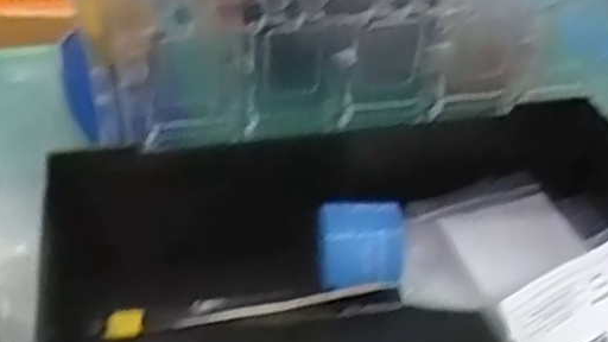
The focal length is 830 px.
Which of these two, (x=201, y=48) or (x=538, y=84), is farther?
(x=538, y=84)

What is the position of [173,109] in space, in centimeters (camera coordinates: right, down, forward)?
(-5.7, -2.7, 36.3)

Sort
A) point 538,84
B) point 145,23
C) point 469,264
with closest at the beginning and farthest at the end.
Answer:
point 145,23 < point 469,264 < point 538,84

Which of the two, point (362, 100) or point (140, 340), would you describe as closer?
point (140, 340)

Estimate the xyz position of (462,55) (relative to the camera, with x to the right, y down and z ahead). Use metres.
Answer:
(0.071, -0.052, 0.375)

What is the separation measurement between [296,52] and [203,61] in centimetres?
3.9

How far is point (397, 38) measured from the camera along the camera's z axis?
1.190ft

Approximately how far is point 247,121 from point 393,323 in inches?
4.37

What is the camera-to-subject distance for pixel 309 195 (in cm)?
47.5

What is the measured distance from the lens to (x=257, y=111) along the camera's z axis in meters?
0.372

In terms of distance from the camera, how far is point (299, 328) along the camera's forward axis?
339 millimetres

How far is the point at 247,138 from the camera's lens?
1.252ft

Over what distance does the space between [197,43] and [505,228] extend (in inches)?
6.28

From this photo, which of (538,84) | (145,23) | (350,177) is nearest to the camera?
(145,23)

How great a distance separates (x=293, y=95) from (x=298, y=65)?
0.055 ft

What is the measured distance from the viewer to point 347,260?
337mm

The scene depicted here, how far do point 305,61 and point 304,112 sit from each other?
0.029m

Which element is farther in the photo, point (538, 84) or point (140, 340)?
point (538, 84)

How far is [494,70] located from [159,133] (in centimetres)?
15.6

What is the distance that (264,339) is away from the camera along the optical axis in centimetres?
33.8

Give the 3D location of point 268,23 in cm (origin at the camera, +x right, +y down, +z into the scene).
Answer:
(-1.4, -6.0, 33.7)

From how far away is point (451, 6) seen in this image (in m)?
0.351

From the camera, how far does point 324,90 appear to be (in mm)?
371
